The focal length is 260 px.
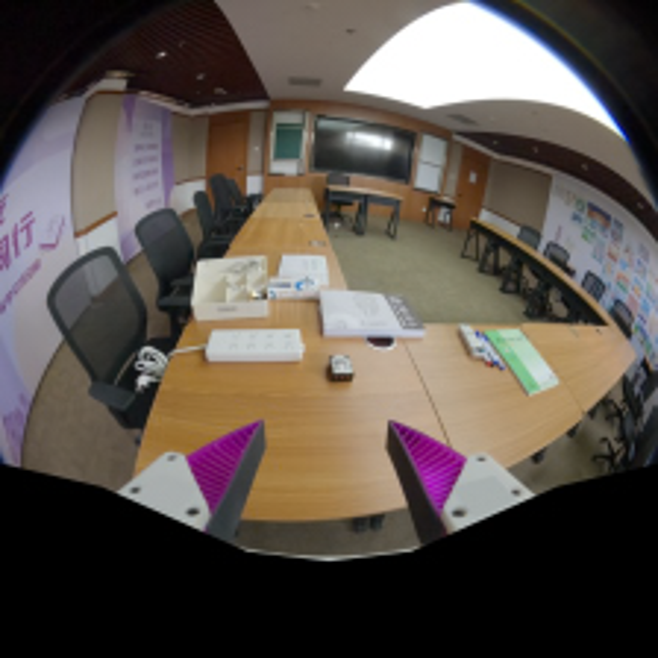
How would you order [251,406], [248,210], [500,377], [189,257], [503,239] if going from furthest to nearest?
[503,239], [248,210], [189,257], [500,377], [251,406]

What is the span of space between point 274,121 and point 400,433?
19.180 feet

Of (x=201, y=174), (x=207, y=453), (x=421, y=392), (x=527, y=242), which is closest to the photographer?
(x=207, y=453)

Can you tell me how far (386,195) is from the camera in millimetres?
3654

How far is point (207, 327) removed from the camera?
2.062 ft

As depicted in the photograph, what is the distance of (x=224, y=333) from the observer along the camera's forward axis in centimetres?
57.6

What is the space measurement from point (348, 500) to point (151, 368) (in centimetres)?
52.7

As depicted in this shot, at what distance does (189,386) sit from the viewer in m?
0.471

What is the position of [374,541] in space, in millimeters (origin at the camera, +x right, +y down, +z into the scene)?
(191, 908, 783)

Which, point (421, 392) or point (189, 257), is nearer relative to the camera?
point (421, 392)

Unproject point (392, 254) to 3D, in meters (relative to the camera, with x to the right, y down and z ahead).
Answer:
(0.877, -1.035, 3.427)

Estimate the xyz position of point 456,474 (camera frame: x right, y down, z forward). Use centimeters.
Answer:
(5.2, 6.0, 8.3)

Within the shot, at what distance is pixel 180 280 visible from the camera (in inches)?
42.52

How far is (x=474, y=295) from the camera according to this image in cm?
277.4

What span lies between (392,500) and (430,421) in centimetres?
19.1

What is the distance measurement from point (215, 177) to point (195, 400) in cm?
243.8

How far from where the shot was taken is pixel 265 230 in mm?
1332

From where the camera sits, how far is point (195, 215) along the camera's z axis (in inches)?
171.38

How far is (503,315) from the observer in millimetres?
2470

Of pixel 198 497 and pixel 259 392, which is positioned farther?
pixel 259 392

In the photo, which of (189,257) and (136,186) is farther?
(136,186)

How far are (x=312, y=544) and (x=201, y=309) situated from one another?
991mm

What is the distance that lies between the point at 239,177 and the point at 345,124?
2.539m
